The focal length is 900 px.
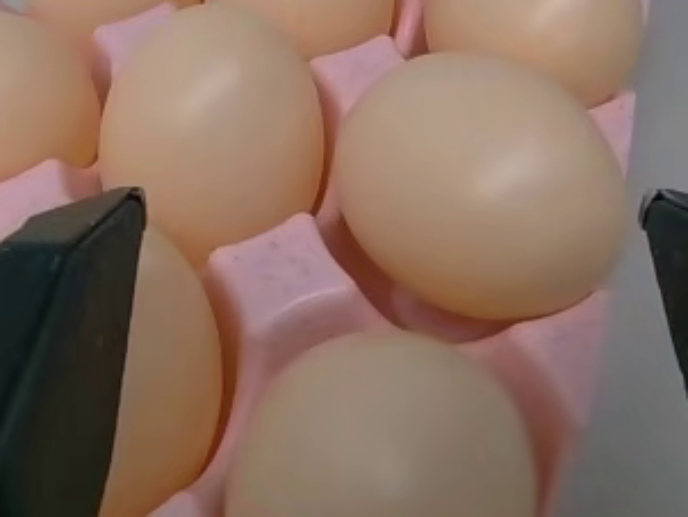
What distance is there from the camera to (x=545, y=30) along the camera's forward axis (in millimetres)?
146

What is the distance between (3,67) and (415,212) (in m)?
0.07

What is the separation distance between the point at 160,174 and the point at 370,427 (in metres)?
0.05

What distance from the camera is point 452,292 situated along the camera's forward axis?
12.7 cm

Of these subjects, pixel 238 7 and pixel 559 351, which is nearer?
pixel 559 351

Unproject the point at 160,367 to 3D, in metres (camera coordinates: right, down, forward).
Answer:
(-0.024, 0.014, 0.117)

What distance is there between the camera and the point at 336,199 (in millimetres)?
149

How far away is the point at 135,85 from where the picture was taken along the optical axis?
13.9 cm

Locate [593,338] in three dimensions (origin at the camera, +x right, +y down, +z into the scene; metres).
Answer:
(0.034, 0.011, 0.125)

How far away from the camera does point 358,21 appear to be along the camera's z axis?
167 mm

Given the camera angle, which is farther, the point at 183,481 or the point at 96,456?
the point at 183,481

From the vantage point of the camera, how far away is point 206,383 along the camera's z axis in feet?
0.40

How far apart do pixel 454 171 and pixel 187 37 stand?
0.05 metres

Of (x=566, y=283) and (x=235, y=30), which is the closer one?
(x=566, y=283)

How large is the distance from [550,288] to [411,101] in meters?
0.03

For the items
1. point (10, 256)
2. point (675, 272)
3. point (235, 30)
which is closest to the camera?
point (10, 256)

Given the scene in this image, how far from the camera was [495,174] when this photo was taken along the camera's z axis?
12.0 centimetres

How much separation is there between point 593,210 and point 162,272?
5.9cm

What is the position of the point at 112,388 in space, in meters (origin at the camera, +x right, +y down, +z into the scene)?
(-0.024, 0.013, 0.095)

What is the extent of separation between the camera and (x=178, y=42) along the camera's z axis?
141 millimetres

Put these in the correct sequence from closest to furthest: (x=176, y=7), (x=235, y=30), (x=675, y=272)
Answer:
(x=675, y=272) < (x=235, y=30) < (x=176, y=7)

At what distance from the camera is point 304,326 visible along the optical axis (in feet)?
0.42
